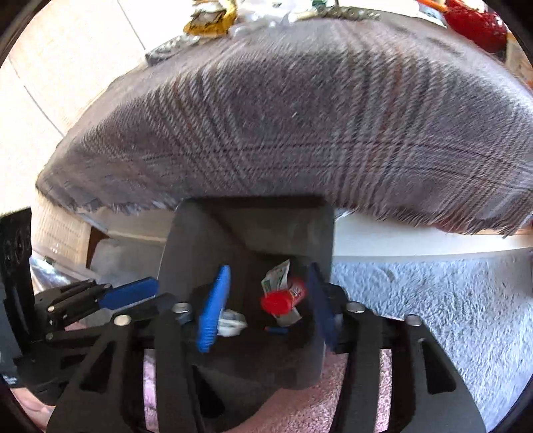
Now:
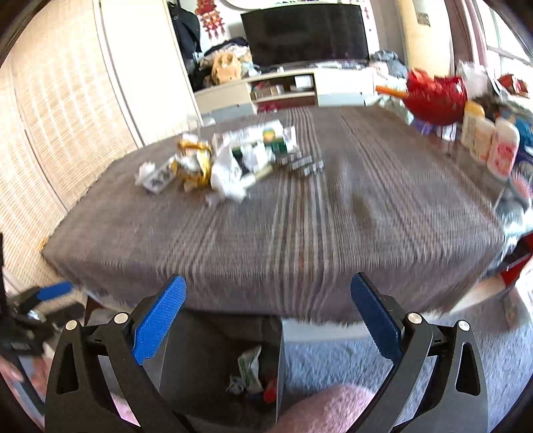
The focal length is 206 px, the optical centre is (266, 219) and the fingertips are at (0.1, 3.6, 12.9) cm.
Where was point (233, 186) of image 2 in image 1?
[270, 10]
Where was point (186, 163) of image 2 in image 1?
[202, 8]
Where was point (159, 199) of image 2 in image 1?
[167, 61]
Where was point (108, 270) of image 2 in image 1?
[88, 150]
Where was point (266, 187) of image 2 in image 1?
[310, 22]
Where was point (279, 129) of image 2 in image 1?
out of view
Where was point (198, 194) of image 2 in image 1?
[218, 38]
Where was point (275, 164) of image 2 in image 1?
[319, 11]
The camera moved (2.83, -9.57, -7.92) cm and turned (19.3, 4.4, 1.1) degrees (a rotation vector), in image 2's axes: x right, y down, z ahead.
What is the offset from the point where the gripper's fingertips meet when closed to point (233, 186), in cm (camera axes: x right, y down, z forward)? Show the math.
Match in image 1: (270, 10)
Lens distortion: too large to triangulate
Estimated depth ≈ 24.0 cm
Right of the camera = (x − centre x) × depth ÷ focal length = (233 − 266) × 24.0 ÷ 206 = -3.8 cm
Down from the camera = (y − centre y) × depth ÷ focal length = (186 − 219) × 24.0 ÷ 206 = -3.8 cm
Offset = (right, down, depth) − fingertips = (-3.8, -3.8, 24.0) − (0.1, 3.6, 12.9) = (-3.9, -7.4, 11.1) cm
Between the fingers? no
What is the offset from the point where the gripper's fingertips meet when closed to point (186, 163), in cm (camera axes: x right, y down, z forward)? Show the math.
Match in image 1: (202, 8)
Lens distortion: too large to triangulate
Estimated depth ≈ 26.2 cm
Right of the camera ≈ -11.1 cm
Down from the camera ≈ -7.7 cm
Offset = (right, down, depth) − fingertips = (-11.1, -7.7, 26.2) − (0.1, 3.6, 12.9) = (-11.2, -11.3, 13.3) cm
Between the fingers? no
